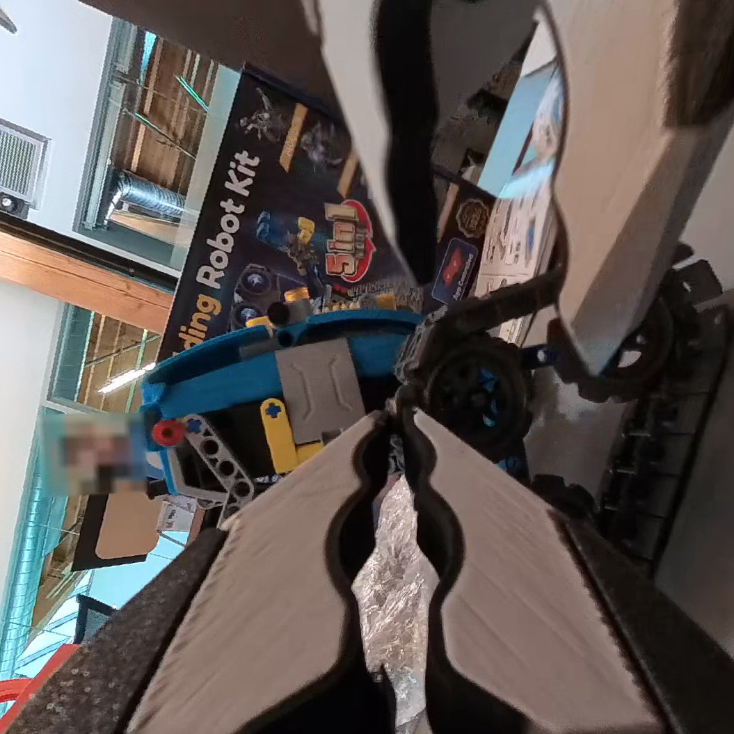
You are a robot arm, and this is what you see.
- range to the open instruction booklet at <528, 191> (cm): 35.3
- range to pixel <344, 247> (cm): 48.2
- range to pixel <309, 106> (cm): 47.4
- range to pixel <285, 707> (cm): 6.0
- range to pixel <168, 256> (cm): 452.7
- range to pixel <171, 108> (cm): 521.3
